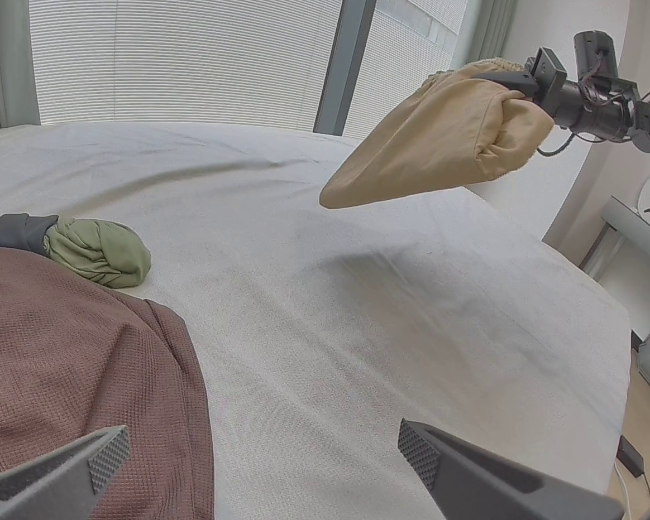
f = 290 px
> What's the depth to pixel <300, 464>, in cm? Digits only.
18.1
> Between pixel <19, 331> and pixel <187, 119>, what's closest to the camera?
pixel <19, 331>
> Farther one, pixel <233, 512> or pixel <431, 516>?
pixel <431, 516>
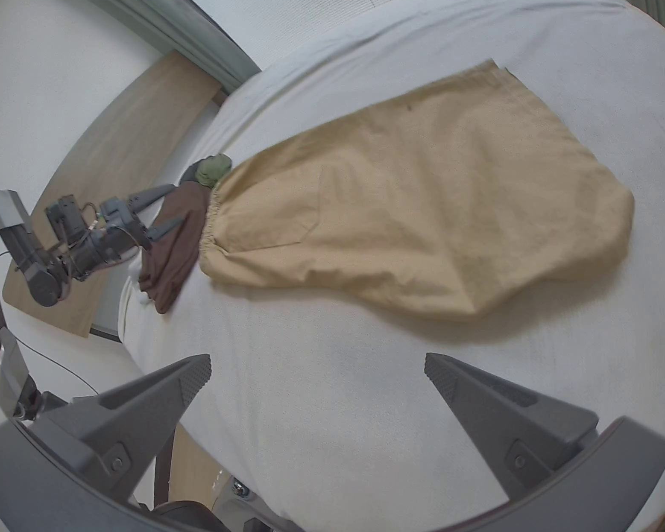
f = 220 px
> What's the depth to pixel <377, 410>, in cm? Digits only.
15.4
> Between pixel <347, 133> and pixel <198, 116>, what's closest to the camera?
pixel <347, 133>
> Farther one, pixel <194, 133> or pixel <441, 287>?
pixel <194, 133>
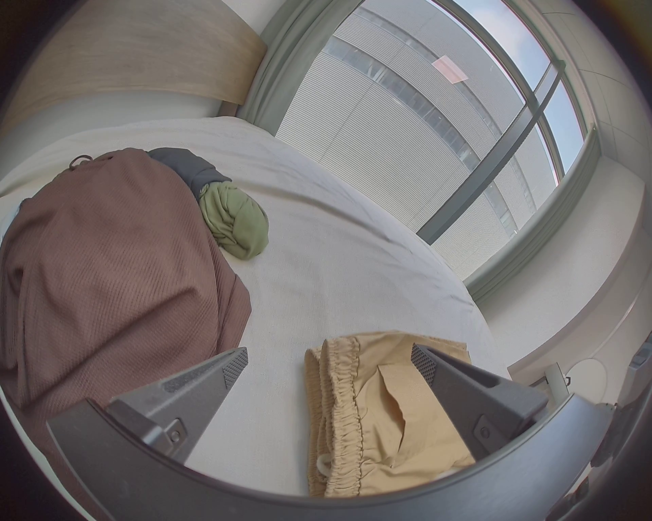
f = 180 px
> What's the depth to pixel <312, 210>, in cm? Digits only.
42.7
> Between pixel <399, 349> and pixel <363, 287>, what's closest to the camera?
pixel <399, 349>
> Farther one, pixel <225, 166> or pixel <291, 320>?
pixel <225, 166>
